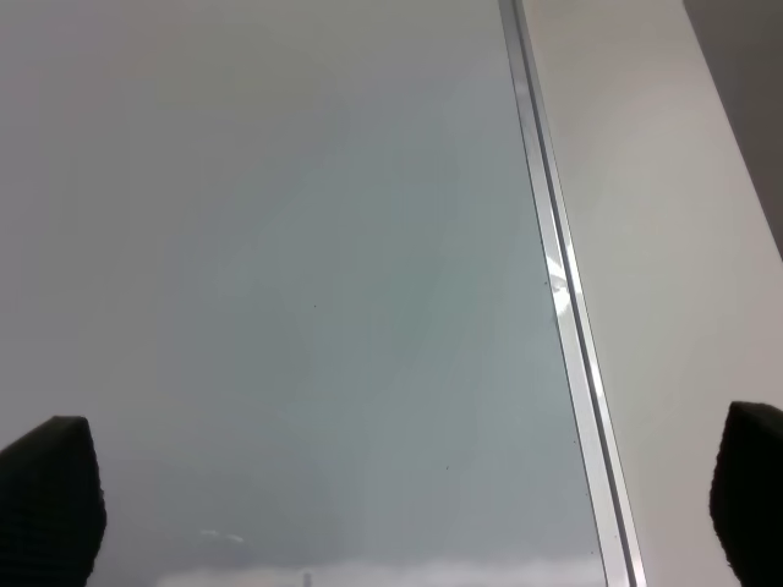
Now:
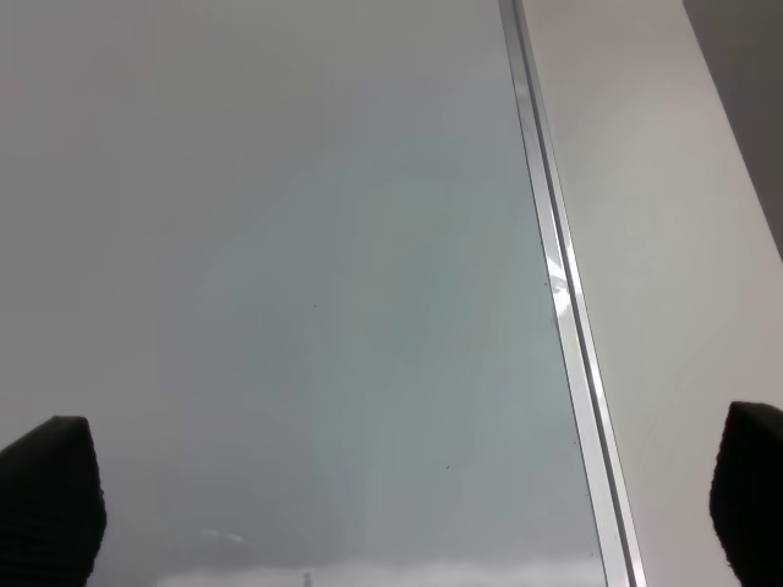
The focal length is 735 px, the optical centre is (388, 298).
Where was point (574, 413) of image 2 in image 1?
[574, 413]
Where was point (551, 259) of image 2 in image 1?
[550, 259]
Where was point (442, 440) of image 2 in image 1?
[441, 440]
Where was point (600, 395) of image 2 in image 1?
[599, 394]
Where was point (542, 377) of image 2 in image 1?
[542, 376]
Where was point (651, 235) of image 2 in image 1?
[651, 234]
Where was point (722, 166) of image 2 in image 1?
[722, 165]
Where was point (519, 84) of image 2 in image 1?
[518, 83]
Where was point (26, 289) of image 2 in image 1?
[24, 289]
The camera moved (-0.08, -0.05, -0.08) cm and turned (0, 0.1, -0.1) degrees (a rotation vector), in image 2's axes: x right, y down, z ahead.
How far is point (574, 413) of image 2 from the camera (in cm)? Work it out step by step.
Same point in image 1: (574, 413)
Lens distortion: small
Corrected for the turn = (574, 413) rotated by (0, -0.1, 0.1) degrees = (572, 413)
Parallax in x = 572 - 574 = -2 px, too small to triangulate
Depth by eye ≈ 37.8 cm
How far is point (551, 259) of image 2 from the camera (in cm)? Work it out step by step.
Same point in image 1: (550, 259)
Lens distortion: small
Corrected for the turn = (550, 259) rotated by (0, -0.1, 0.1) degrees = (549, 259)
Parallax in x = 549 - 551 = -2 px, too small to triangulate
Depth by eye ≈ 42.8 cm
